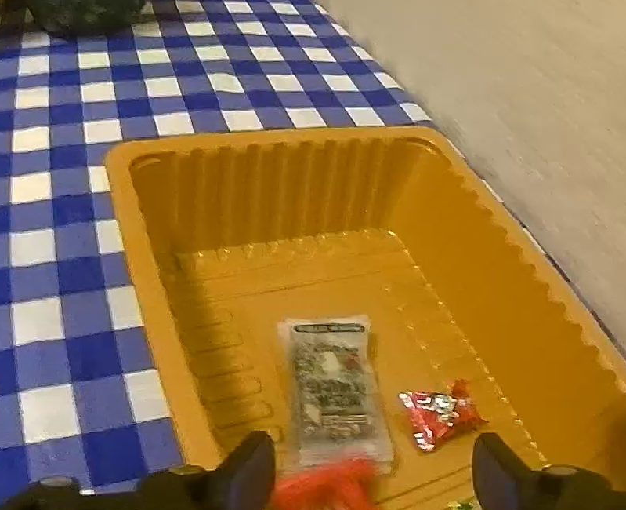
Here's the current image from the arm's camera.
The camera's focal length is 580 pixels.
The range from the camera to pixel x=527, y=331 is thirty centimetres.
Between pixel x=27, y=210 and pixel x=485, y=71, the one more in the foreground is pixel x=27, y=210.
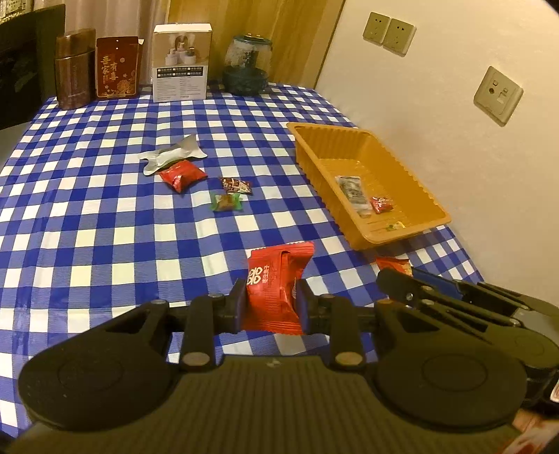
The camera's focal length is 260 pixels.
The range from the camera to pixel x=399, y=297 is sixteen centimetres.
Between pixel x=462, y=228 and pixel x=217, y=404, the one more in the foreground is pixel x=217, y=404.
